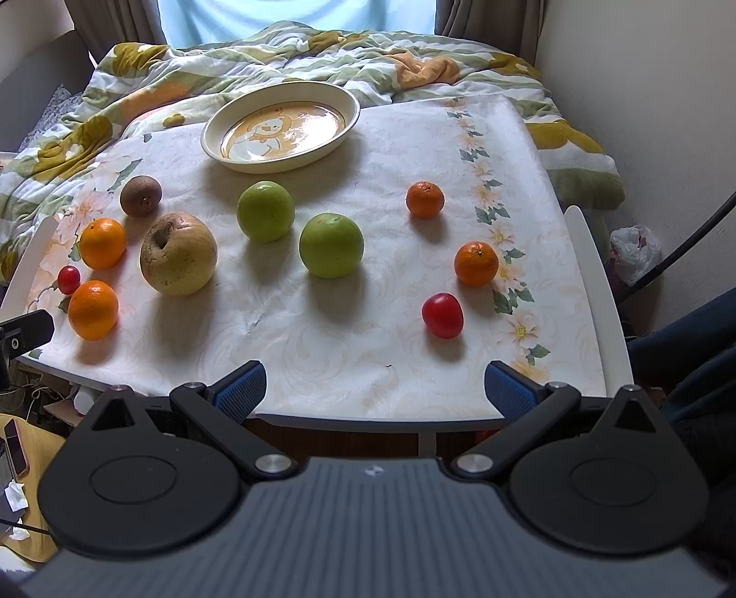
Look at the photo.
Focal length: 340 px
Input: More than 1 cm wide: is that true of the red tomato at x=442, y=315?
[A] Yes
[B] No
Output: A
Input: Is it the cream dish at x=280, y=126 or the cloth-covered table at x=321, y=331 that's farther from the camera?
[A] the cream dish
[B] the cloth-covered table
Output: A
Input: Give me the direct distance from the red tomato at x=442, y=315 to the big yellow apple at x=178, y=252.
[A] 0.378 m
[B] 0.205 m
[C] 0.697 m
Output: B
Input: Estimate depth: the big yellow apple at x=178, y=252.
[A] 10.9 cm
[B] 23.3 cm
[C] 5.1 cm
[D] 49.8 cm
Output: B
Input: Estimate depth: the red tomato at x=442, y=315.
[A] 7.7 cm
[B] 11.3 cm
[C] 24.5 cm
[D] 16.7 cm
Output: C
